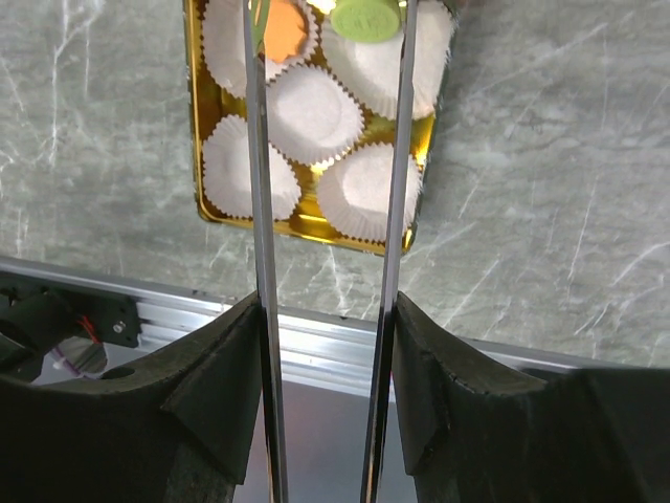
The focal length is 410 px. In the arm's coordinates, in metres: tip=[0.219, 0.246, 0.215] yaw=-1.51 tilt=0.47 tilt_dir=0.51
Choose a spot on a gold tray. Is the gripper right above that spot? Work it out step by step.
Gold tray: at (213, 104)
Going straight down, the gripper lands at: (393, 164)
Offset right in the picture ≈ -0.132 m
Offset up in the picture ≈ 0.045 m
Picture right, in the arm's axes = (cos(yaw), sin(yaw)) = (cos(-1.51), sin(-1.51)) = (0.061, -0.998)
Picture up, in the arm's axes = (-sin(yaw), cos(yaw)) = (0.998, 0.061)
Move = offset right × picture right + offset up × picture up = -0.132 × (0.061, -0.998) + 0.045 × (0.998, 0.061) = (0.037, 0.134) m
Target = tip + move = (0.219, 0.246) + (0.037, 0.134) = (0.256, 0.380) m
Length of the move = √(0.037² + 0.134²) = 0.139 m
Lined up (within 0.02 m)? 0.139 ≥ 0.02, so no
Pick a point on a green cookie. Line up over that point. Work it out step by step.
Green cookie: at (369, 21)
Going straight down, the gripper lands at: (393, 164)
Offset right in the picture ≈ -0.017 m
Offset up in the picture ≈ 0.097 m
Picture right, in the arm's axes = (cos(yaw), sin(yaw)) = (cos(-1.51), sin(-1.51)) = (0.061, -0.998)
Picture up, in the arm's axes = (-sin(yaw), cos(yaw)) = (0.998, 0.061)
Move = offset right × picture right + offset up × picture up = -0.017 × (0.061, -0.998) + 0.097 × (0.998, 0.061) = (0.096, 0.023) m
Target = tip + move = (0.219, 0.246) + (0.096, 0.023) = (0.315, 0.269) m
Length of the move = √(0.096² + 0.023²) = 0.099 m
Lined up before moving (within 0.02 m)? 0.099 ≥ 0.02, so no
